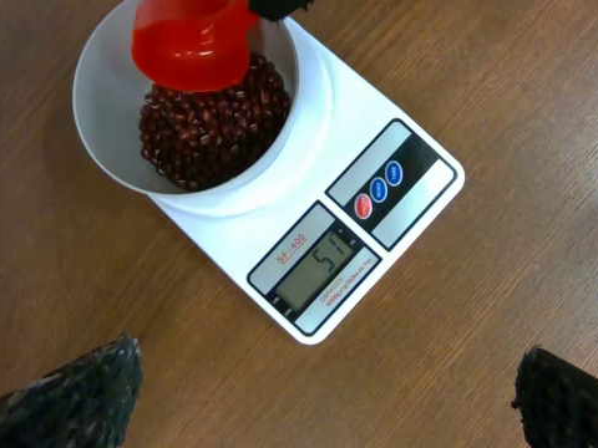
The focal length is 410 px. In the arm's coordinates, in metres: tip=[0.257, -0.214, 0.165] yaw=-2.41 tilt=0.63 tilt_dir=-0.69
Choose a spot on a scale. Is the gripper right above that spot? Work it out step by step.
Scale: pixel (308, 249)
Going straight down, the gripper lands at: (361, 320)
Error right in the image ≈ -0.033 m
Error up in the image ≈ 0.044 m
Image right, in the arm's axes = (cos(yaw), sin(yaw)) = (cos(-2.41), sin(-2.41)) = (-0.744, -0.668)
Image up, in the arm's axes = (-sin(yaw), cos(yaw)) = (0.668, -0.744)
Move = error right × image right + error up × image up = -0.033 × (-0.744, -0.668) + 0.044 × (0.668, -0.744) = (0.054, -0.011) m
Target = tip + move = (0.257, -0.214) + (0.054, -0.011) = (0.311, -0.225) m
Length of the move = √(0.054² + (-0.011)²) = 0.055 m
Lined up (within 0.02 m)? 0.055 ≥ 0.02, so no
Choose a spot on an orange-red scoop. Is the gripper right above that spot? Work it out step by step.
Orange-red scoop: pixel (189, 31)
Going straight down, the gripper lands at: (361, 320)
Error right in the image ≈ -0.075 m
Error up in the image ≈ 0.135 m
Image right, in the arm's axes = (cos(yaw), sin(yaw)) = (cos(-2.41), sin(-2.41)) = (-0.744, -0.668)
Image up, in the arm's axes = (-sin(yaw), cos(yaw)) = (0.668, -0.744)
Move = error right × image right + error up × image up = -0.075 × (-0.744, -0.668) + 0.135 × (0.668, -0.744) = (0.146, -0.050) m
Target = tip + move = (0.257, -0.214) + (0.146, -0.050) = (0.403, -0.264) m
Length of the move = √(0.146² + (-0.050)²) = 0.154 m
Lined up (within 0.02 m)? 0.154 ≥ 0.02, so no
